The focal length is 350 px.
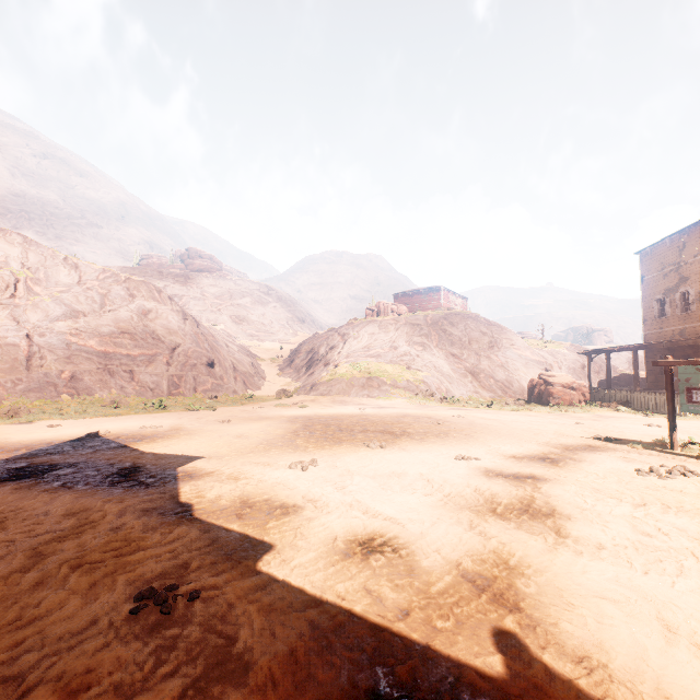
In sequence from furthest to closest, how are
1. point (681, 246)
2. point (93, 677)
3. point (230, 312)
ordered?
point (230, 312)
point (681, 246)
point (93, 677)

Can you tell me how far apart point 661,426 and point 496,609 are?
14.3m

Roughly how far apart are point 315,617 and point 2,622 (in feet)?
7.88

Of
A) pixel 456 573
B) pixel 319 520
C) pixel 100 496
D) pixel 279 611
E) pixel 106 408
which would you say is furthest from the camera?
pixel 106 408

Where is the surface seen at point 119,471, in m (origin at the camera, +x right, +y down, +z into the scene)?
(-4.53, 2.40, 6.88)

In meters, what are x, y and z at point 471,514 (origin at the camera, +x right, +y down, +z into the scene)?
(1.68, 2.27, 4.82)

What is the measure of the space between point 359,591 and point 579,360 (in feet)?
137

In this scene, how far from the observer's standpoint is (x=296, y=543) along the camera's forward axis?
400 centimetres

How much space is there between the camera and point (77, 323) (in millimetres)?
21891

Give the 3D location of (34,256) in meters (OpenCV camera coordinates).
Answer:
(-23.44, -6.95, 26.00)

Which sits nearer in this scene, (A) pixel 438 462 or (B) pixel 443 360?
(A) pixel 438 462

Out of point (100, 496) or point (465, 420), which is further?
point (465, 420)

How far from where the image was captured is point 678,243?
22656mm

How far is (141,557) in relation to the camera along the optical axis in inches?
144

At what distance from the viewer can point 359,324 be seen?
3656cm

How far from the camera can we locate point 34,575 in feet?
10.9

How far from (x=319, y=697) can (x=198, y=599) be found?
1.38m

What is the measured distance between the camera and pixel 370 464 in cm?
752

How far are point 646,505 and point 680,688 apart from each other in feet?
10.3

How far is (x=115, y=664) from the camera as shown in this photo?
2324 millimetres

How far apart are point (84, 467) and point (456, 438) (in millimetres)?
9286

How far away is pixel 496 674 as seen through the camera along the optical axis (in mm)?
2256
